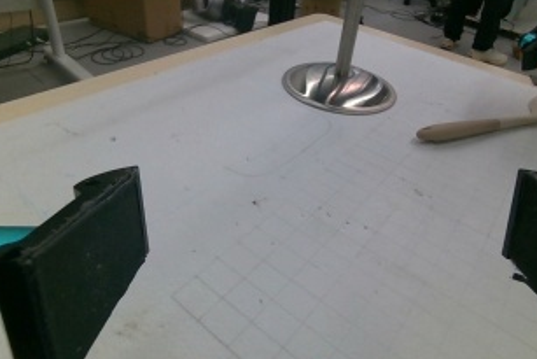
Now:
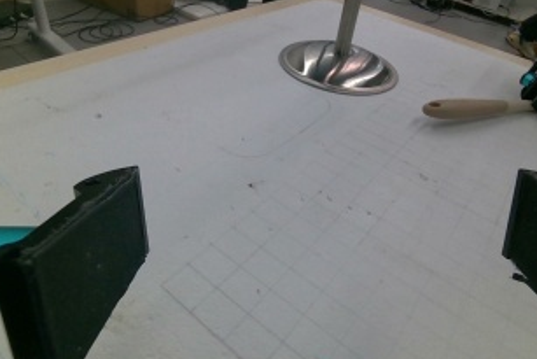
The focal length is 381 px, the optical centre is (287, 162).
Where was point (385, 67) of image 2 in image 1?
[384, 87]
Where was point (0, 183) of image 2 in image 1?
[25, 202]
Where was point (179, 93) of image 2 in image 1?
[187, 116]
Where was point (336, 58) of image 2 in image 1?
[337, 80]
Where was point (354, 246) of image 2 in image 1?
[351, 258]
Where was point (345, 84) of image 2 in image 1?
[345, 105]
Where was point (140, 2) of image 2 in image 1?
[150, 25]
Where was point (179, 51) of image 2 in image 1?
[187, 76]
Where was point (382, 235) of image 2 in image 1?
[377, 248]
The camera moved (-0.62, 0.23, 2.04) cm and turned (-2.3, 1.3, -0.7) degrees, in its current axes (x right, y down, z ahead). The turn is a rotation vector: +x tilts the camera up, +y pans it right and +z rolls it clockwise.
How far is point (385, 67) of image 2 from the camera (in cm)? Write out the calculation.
Match in image 1: (384, 87)
Lens distortion: small
Corrected for the turn = (384, 87) rotated by (2.3, -1.3, 0.7) degrees = (377, 73)
Shift in x = 377 − 385 = -8 px, too small to triangulate
Depth by eye ≈ 48.1 cm
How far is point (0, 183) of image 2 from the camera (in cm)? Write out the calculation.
Match in image 1: (25, 202)
Lens distortion: small
Corrected for the turn = (25, 202) rotated by (2.3, -1.3, 0.7) degrees = (13, 184)
Shift in x = 13 − 0 = 13 px
Pixels from centre = 13 − 287 = -274 px
Depth = (focal length × move right − pixels from centre × move ahead) ÷ shift = (381 × (-0.62) − (-274) × 2.04) ÷ 13 = (-236.22 − (-558.96)) ÷ 13 = 322.74 ÷ 13 = 24.8 cm
